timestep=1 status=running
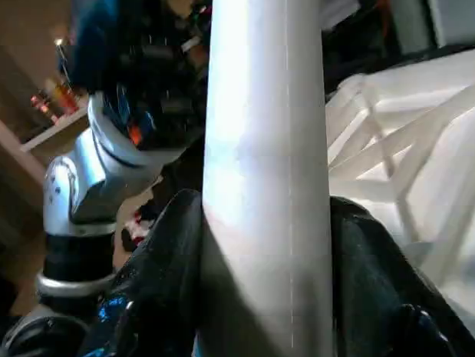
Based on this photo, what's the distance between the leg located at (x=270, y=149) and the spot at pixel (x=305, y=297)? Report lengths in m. 0.041 metres
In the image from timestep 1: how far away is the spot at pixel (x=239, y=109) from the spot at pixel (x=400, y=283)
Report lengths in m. 0.061 metres
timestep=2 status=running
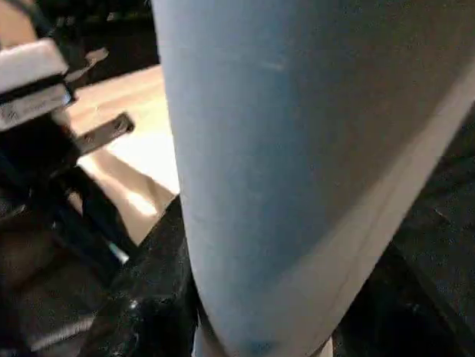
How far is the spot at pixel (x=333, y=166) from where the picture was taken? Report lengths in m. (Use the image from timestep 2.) 0.046 metres
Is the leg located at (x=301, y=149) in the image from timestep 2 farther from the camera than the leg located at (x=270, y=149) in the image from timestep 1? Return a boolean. false
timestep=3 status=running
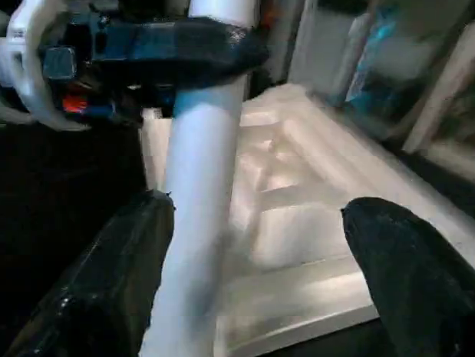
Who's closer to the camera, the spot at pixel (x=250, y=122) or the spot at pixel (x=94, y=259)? the spot at pixel (x=94, y=259)
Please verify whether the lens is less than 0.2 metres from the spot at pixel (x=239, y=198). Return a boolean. false
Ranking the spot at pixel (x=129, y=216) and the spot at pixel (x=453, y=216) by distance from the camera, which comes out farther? the spot at pixel (x=453, y=216)
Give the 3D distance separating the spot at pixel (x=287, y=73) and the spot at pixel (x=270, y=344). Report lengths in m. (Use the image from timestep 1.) 0.075 metres
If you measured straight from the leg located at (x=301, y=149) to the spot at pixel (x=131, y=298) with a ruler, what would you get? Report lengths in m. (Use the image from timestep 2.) 0.044 metres
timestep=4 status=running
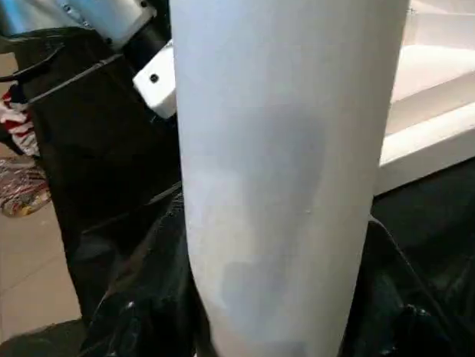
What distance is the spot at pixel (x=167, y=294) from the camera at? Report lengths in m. 0.061 metres
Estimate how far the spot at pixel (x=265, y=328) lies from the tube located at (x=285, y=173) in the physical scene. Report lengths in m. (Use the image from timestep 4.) 0.038 metres
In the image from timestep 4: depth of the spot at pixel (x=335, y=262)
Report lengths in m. 0.064 metres
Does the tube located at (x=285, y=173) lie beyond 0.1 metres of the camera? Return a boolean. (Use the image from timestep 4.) false
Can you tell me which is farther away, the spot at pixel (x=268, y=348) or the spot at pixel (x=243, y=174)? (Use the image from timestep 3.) the spot at pixel (x=243, y=174)
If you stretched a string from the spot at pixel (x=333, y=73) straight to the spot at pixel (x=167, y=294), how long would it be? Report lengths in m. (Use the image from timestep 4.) 0.051 metres
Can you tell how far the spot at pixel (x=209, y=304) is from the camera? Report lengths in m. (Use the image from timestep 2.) 0.072 metres
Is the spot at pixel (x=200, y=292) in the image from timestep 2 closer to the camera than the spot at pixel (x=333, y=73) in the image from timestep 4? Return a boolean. false
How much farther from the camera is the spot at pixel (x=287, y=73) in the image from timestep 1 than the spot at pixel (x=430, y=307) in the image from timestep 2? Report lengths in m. 0.032 metres
